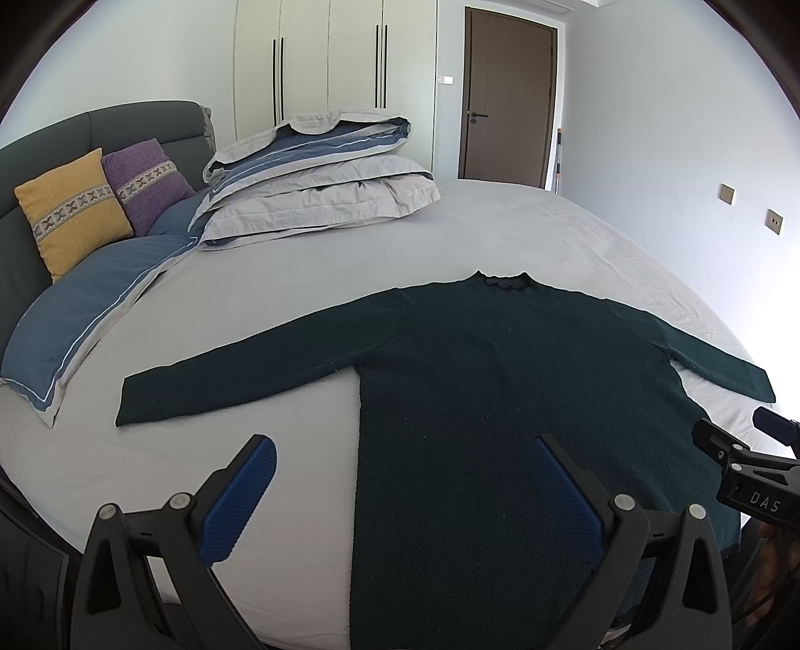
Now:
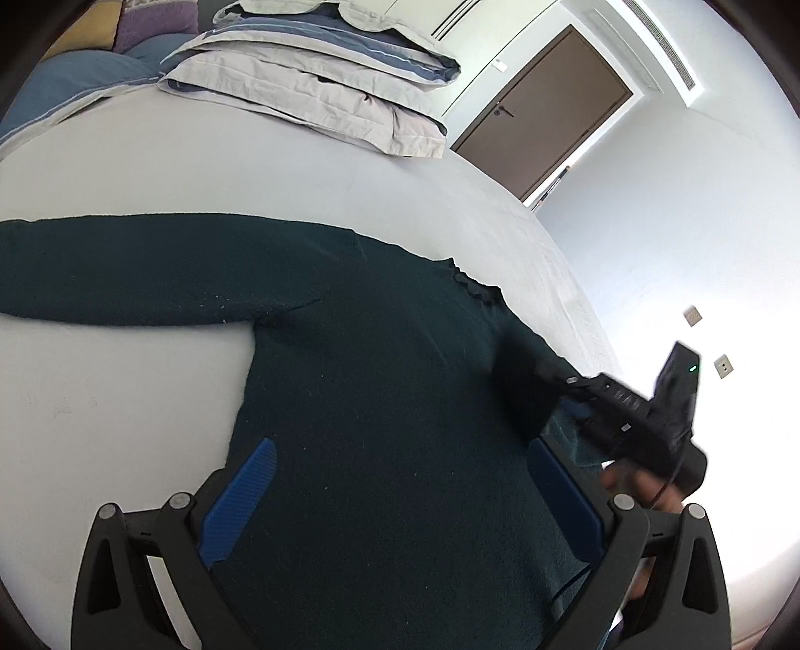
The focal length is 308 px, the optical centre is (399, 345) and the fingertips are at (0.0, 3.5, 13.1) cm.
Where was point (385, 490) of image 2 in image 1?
[469, 430]
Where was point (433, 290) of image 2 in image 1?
[470, 300]
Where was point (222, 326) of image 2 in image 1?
[335, 374]
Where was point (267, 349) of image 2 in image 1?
[367, 376]
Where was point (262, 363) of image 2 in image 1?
[366, 385]
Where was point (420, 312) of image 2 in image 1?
[464, 318]
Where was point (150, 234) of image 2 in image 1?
[265, 343]
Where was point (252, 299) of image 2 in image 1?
[348, 353]
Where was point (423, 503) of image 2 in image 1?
[500, 432]
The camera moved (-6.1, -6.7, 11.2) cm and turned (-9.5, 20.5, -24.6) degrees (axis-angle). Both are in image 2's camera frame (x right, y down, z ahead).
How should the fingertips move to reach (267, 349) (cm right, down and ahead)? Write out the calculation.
In image 1: (367, 376)
Lens distortion: small
Corrected for the turn = (367, 376) rotated by (9.5, -20.5, 24.6) degrees = (249, 283)
Parallax in y = 283 - 349 = -66 px
Pixels from centre = 283 - 345 = -62 px
Depth = (focal length · move down - pixels from centre · move ahead) / parallax = (308 · (-6.7) - (-62) · 11.2) / (-66) = (-2063.6 - (-694.4)) / (-66) = -1369.2 / (-66) = 20.7 cm
Right of the camera ≈ -9.5 cm
Down from the camera ≈ 0.3 cm
Offset = (right, down, depth) - fingertips = (-9.5, 0.3, 20.7) - (0.0, 3.5, 13.1) = (-9.5, -3.2, 7.6) cm
If I closed now, would that point be between the fingertips? no
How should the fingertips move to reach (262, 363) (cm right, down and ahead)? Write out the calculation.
In image 1: (366, 385)
Lens distortion: small
Corrected for the turn = (366, 385) rotated by (9.5, -20.5, 24.6) degrees = (244, 292)
Parallax in y = 292 - 363 = -71 px
Pixels from centre = 292 - 345 = -53 px
Depth = (focal length · move down - pixels from centre · move ahead) / parallax = (308 · (-6.7) - (-53) · 11.2) / (-71) = (-2063.6 - (-593.6)) / (-71) = -1470 / (-71) = 20.7 cm
Right of the camera ≈ -9.9 cm
Down from the camera ≈ 1.3 cm
Offset = (right, down, depth) - fingertips = (-9.9, 1.3, 20.7) - (0.0, 3.5, 13.1) = (-9.9, -2.2, 7.6) cm
If I closed now, would that point be between the fingertips? no
